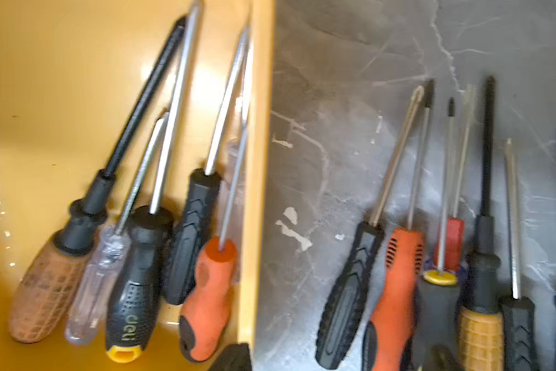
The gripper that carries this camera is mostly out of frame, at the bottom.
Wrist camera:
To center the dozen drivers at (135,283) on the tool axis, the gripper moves 9.7 cm to the left and 5.1 cm down.
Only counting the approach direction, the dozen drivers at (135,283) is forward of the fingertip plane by 7.7 cm.
